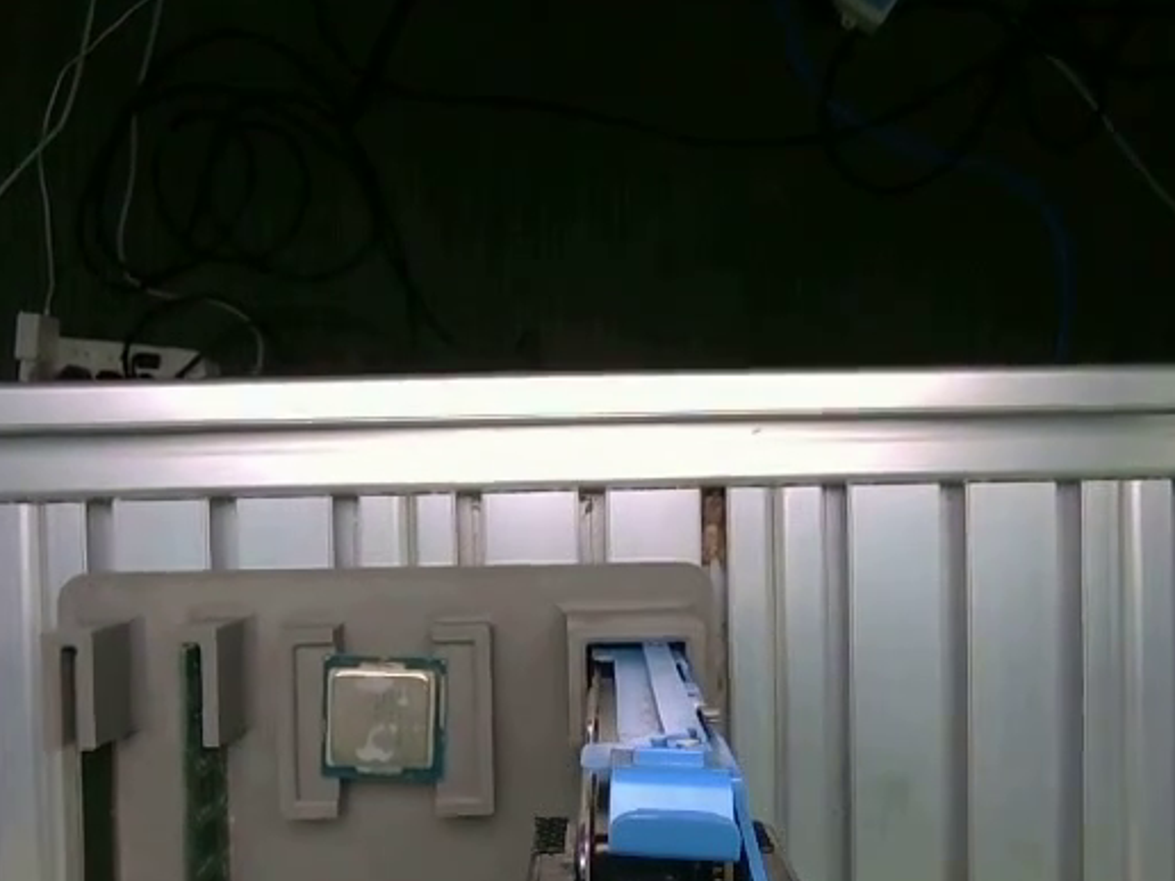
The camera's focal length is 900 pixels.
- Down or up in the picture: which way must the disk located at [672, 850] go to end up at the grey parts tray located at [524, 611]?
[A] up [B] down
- A
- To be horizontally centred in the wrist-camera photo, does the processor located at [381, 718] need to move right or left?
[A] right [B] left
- A
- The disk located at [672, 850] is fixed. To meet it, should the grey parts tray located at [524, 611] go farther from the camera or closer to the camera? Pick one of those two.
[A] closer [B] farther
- A
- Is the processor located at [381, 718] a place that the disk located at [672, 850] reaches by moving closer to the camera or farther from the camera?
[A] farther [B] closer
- A
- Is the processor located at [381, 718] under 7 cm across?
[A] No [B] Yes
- B
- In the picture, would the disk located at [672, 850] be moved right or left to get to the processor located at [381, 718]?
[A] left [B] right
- A
